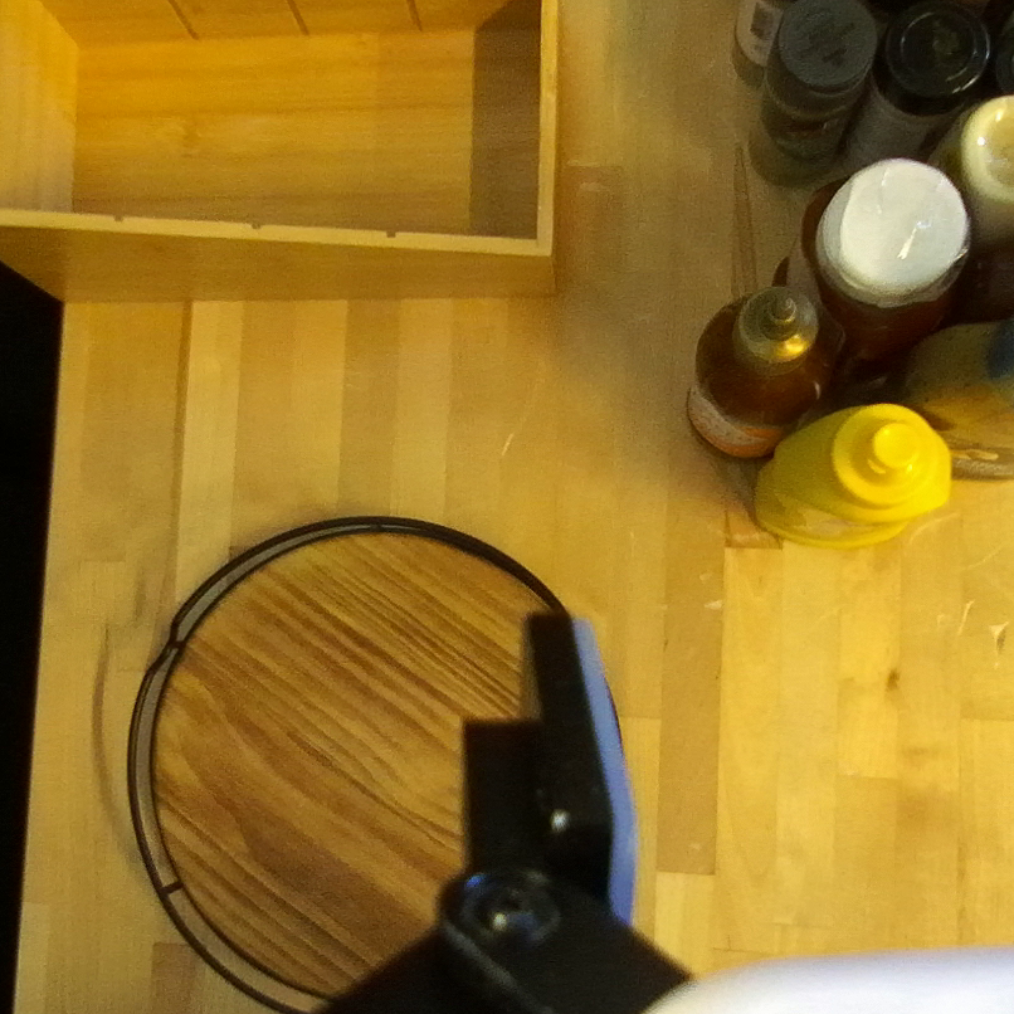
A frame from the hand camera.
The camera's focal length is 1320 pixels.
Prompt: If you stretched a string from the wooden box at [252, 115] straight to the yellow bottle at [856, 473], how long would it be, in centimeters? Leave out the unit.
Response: 37.8

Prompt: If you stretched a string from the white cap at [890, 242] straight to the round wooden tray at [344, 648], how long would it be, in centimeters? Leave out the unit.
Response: 31.0

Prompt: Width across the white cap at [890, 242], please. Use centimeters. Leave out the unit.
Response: 5.3

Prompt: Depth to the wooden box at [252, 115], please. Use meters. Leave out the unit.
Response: 0.701

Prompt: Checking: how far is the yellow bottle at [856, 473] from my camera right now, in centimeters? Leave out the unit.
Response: 51.7

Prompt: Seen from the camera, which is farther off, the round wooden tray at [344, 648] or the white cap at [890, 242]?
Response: round wooden tray

